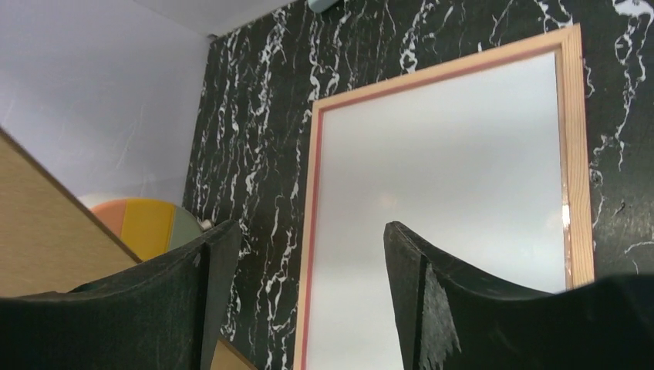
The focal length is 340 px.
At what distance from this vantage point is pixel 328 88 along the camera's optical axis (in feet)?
1.725

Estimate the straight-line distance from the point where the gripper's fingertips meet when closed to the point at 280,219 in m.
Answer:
0.410

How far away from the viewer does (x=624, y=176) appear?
27.8cm

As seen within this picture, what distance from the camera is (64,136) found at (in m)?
0.644

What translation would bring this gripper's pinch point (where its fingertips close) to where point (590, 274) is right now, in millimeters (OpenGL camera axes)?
(228, -54, -128)

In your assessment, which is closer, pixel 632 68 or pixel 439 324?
pixel 439 324

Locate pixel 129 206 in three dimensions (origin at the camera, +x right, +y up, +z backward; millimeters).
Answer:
(-325, -29, -543)

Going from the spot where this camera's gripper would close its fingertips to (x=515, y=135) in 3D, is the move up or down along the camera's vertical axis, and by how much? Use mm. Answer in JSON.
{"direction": "up", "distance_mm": 71}

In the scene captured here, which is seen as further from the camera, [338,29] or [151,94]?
[151,94]

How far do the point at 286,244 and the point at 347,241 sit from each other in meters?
0.122

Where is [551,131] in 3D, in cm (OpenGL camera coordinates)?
(21.3, 5.4, -31.5)

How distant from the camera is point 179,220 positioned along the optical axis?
1.981 ft

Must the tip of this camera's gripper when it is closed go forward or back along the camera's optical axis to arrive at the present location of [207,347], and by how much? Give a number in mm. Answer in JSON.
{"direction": "back", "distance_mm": 43}

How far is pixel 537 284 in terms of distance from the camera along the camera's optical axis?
0.305 metres

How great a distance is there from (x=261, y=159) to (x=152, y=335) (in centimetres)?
55.3

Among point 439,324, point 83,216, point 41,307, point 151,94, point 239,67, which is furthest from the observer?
point 151,94

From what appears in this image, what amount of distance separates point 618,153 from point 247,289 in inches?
20.94

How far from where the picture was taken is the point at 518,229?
323mm

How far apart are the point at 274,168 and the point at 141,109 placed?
1.287ft

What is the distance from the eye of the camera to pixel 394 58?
0.453m

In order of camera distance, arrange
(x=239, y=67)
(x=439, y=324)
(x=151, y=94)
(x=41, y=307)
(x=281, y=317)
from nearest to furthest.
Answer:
(x=41, y=307), (x=439, y=324), (x=281, y=317), (x=239, y=67), (x=151, y=94)

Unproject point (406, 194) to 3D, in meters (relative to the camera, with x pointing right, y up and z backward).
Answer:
(0.096, -0.008, -0.408)

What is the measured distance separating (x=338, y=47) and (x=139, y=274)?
512 millimetres

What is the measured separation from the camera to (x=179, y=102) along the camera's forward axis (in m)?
0.810

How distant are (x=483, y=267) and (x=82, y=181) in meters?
0.737

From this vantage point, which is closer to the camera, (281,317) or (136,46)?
(281,317)

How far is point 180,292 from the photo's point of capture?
3.45 inches
